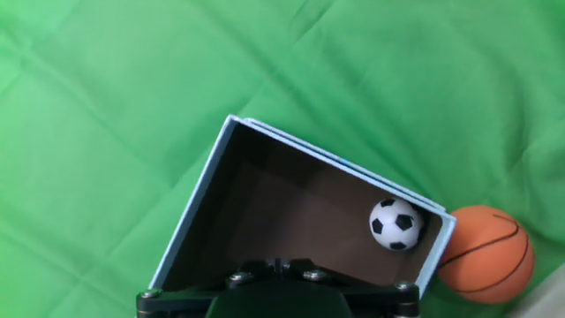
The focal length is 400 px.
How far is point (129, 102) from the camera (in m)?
0.34
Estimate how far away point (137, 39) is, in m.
0.34
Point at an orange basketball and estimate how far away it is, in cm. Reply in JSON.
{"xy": [485, 270], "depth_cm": 23.2}
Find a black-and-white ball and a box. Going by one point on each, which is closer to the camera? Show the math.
Black-and-white ball: at (395, 220), depth ≈ 26.0 cm
Box: at (283, 200), depth ≈ 30.8 cm
Depths: 26.0 < 30.8
Closer to the camera: black-and-white ball
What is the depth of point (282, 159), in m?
0.31
